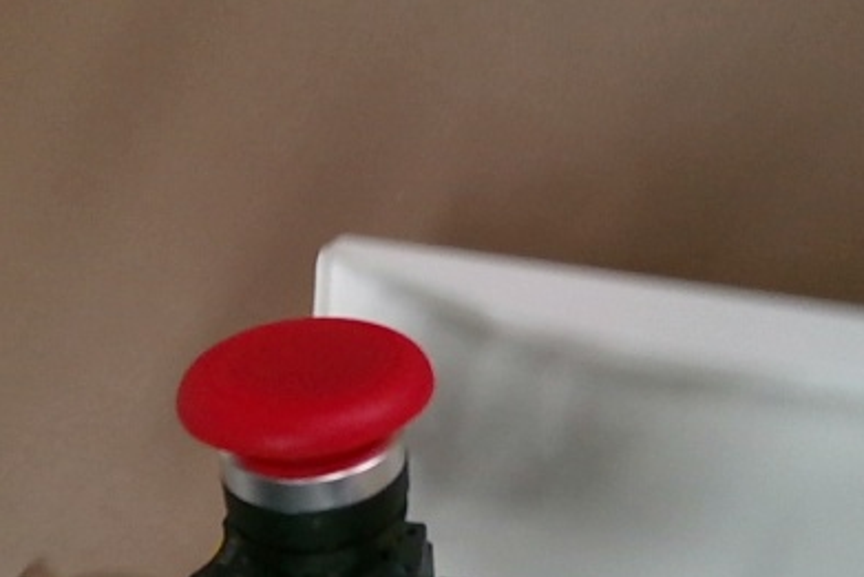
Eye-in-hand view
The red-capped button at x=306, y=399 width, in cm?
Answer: 3.7 centimetres wide.
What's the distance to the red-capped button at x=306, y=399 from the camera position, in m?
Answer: It's 0.123 metres away.
